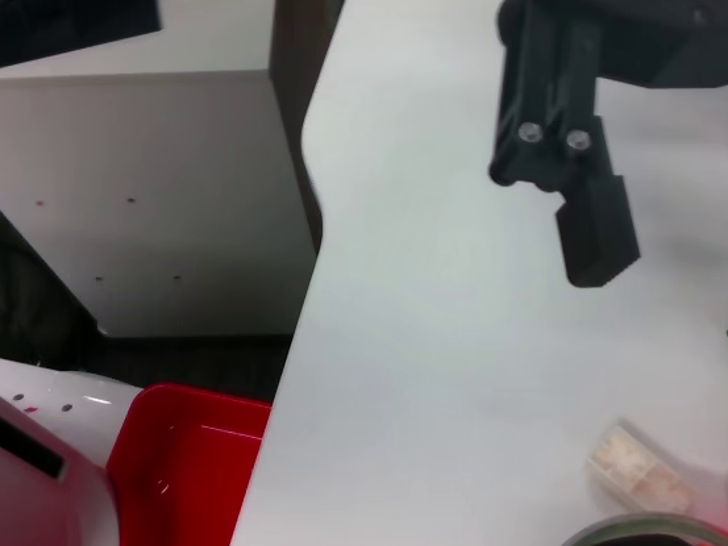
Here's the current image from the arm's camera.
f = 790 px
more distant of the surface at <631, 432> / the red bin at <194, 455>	red bin at <194, 455>
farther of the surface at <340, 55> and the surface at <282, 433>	surface at <340, 55>
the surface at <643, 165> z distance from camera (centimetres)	31.9
